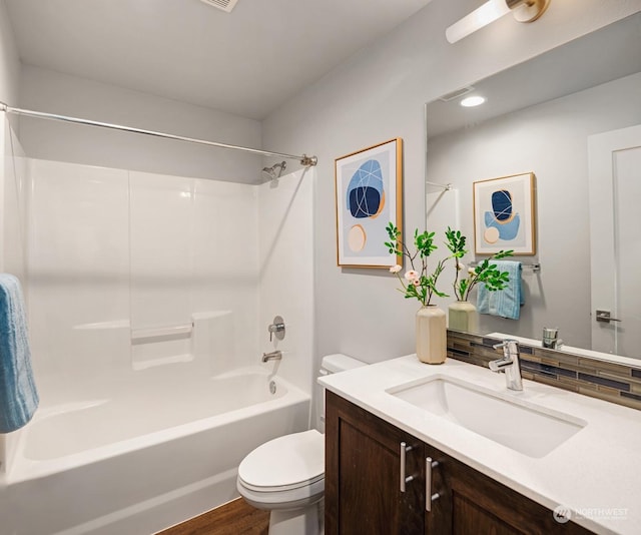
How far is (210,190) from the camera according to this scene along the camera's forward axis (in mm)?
2734

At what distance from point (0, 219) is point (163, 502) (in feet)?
5.02

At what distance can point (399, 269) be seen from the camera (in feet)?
5.10

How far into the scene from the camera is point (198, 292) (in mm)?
2703

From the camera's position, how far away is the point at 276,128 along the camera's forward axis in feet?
9.13

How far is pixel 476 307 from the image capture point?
145 centimetres

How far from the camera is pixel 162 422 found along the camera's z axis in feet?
8.10

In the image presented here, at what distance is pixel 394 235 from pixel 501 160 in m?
0.51

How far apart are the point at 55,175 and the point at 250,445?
205 cm

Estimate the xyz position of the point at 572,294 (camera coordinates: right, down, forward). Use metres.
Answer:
(0.86, 0.09, 1.19)

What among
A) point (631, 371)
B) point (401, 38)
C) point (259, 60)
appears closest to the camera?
point (631, 371)

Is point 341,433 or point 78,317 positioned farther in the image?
point 78,317

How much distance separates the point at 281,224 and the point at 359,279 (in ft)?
3.03

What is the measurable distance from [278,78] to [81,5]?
3.50ft

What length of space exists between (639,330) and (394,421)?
79cm

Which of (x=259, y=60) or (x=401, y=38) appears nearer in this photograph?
(x=401, y=38)

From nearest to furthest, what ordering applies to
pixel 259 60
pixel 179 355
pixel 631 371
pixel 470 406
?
pixel 631 371 < pixel 470 406 < pixel 259 60 < pixel 179 355

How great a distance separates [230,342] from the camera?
283 centimetres

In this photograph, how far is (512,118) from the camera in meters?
1.32

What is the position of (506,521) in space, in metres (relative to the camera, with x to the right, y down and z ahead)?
(0.39, 0.53, 0.73)

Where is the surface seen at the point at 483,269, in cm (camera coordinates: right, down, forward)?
(65, 1, 140)

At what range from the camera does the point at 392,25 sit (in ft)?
5.61
